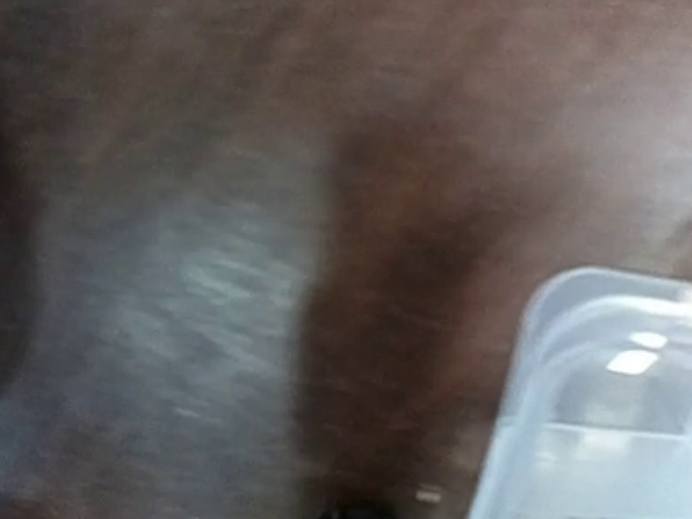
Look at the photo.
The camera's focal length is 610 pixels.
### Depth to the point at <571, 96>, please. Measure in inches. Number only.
3

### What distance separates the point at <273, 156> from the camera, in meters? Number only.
0.08

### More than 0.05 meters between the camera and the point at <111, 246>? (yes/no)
yes

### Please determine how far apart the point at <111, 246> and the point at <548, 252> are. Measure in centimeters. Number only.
6

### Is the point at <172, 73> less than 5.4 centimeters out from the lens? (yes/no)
no

